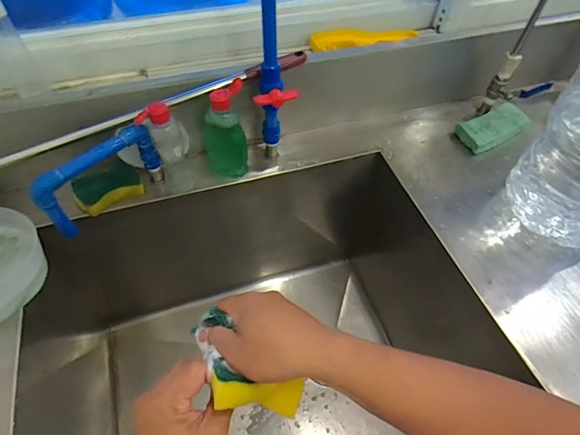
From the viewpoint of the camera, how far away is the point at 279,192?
1.06 meters

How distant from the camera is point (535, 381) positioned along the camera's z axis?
1.603 feet

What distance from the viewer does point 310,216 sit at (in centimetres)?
105.3

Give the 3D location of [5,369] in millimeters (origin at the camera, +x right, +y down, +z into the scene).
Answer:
(-342, 182, 463)

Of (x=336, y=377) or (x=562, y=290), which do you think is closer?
(x=336, y=377)

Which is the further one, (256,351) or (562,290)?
(562,290)

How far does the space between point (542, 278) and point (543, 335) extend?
0.09 metres

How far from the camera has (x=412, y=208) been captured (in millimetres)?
658

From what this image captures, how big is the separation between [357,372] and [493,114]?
66.2 centimetres

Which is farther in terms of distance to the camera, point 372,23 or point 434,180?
point 372,23

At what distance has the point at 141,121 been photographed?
1.773 ft

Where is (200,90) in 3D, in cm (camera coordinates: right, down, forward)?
(-13.0, -18.4, 55.9)

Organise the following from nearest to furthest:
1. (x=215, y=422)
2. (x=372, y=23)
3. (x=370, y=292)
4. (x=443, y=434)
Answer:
(x=443, y=434), (x=215, y=422), (x=372, y=23), (x=370, y=292)

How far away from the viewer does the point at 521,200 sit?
0.59m

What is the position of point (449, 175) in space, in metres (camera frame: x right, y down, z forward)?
(0.287, -0.076, 0.691)

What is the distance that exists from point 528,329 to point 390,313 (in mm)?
354

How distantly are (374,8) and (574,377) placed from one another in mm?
691

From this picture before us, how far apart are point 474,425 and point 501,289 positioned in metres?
0.34

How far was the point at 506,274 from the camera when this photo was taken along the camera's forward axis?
0.57 m

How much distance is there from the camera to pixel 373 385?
11.33 inches

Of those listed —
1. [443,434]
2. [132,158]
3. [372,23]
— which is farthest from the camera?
[372,23]

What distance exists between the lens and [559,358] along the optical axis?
1.663 feet

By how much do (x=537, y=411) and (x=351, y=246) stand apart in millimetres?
647
